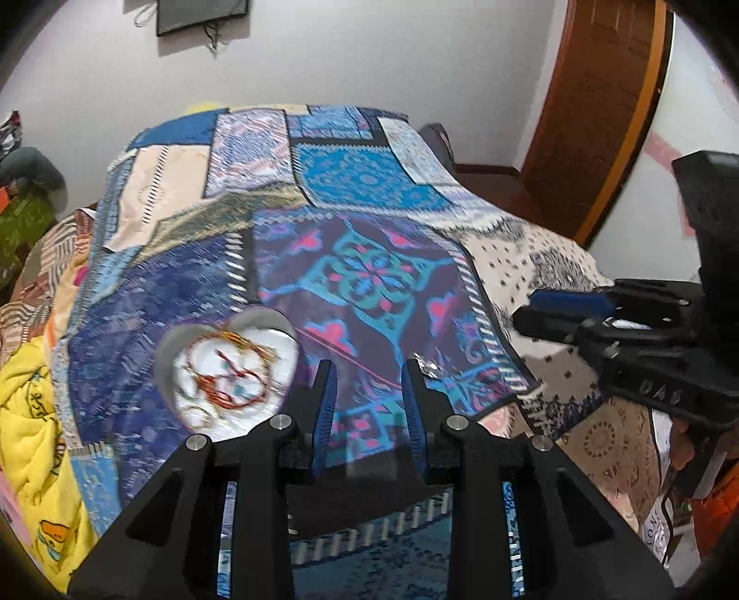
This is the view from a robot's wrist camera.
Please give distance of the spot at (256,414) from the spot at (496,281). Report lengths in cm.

Around 23.9 cm, point to point.

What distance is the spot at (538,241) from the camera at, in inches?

Around 11.6 in.

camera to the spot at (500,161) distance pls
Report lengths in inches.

About 71.7 in from the camera.

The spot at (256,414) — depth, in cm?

13.5 cm.

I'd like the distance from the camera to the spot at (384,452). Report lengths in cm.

I'd say 16.0 cm.

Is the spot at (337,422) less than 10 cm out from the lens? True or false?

False

